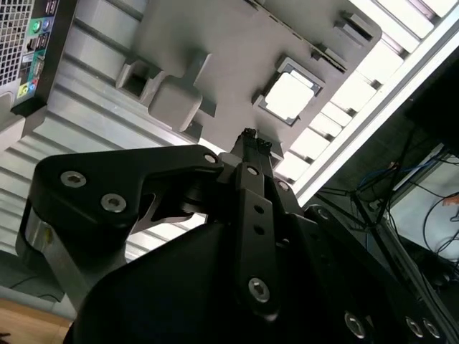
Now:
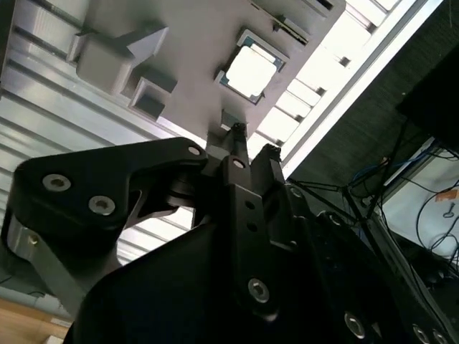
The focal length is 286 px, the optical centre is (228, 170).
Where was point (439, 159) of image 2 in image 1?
[446, 164]
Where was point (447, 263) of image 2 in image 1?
[453, 266]
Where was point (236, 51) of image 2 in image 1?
[276, 76]
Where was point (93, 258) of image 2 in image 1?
on the gripper
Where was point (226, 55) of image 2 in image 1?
[266, 80]
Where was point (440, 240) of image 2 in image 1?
[447, 243]
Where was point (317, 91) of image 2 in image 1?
[348, 112]
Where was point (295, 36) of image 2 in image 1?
[334, 65]
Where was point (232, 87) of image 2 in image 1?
[269, 110]
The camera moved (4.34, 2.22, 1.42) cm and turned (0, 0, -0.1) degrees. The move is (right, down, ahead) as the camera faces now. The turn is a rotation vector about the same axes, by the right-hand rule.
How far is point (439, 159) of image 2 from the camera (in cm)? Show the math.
In image 1: (446, 164)
Lens distortion: small
Corrected for the turn = (446, 164) rotated by (0, 0, 0.1) degrees = (446, 164)
Parallax in x = 446 - 439 = 7 px, too small to triangulate
Estimated depth: about 117.0 cm
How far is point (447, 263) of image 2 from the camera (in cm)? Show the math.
In image 1: (453, 266)
Lens distortion: small
Corrected for the turn = (453, 266) rotated by (0, 0, 0.1) degrees = (453, 266)
Parallax in x = 453 - 447 = 6 px, too small to triangulate
Estimated depth: about 154.7 cm
